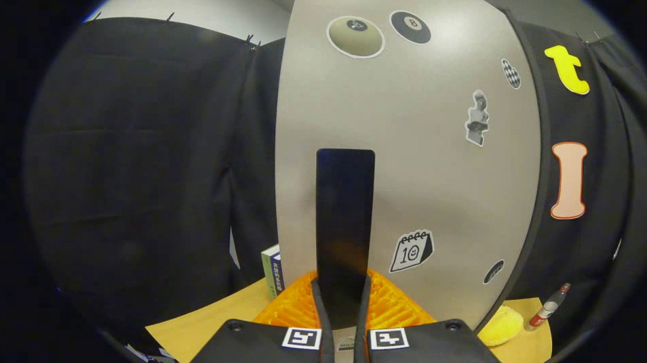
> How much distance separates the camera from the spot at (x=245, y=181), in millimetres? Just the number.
1021
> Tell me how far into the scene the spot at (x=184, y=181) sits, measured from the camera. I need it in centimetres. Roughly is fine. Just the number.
88
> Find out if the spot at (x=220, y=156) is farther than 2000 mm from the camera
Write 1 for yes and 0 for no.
0
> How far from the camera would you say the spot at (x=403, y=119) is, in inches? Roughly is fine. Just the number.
6
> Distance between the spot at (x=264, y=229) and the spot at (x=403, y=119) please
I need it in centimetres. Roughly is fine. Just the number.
95
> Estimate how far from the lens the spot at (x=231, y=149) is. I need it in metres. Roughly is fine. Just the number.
1.06
